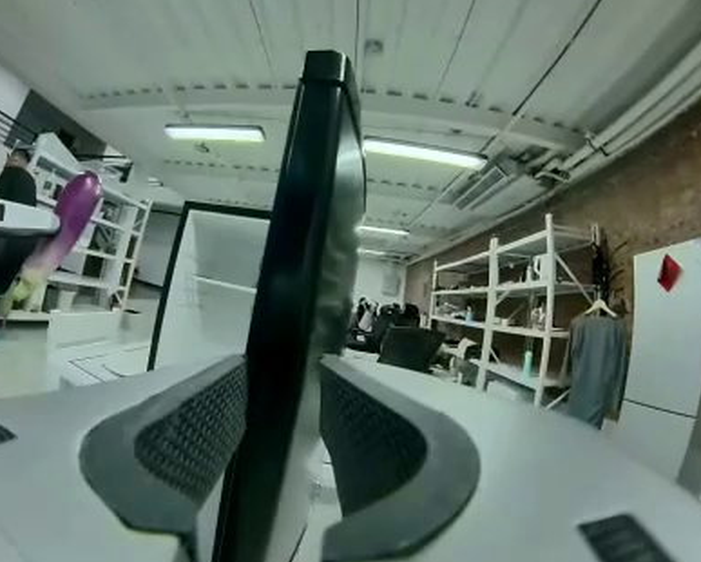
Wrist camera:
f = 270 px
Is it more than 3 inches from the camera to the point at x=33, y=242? yep
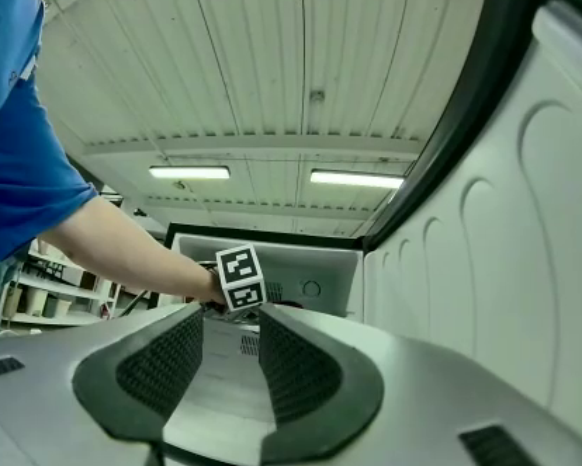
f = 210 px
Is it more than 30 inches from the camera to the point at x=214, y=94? yep
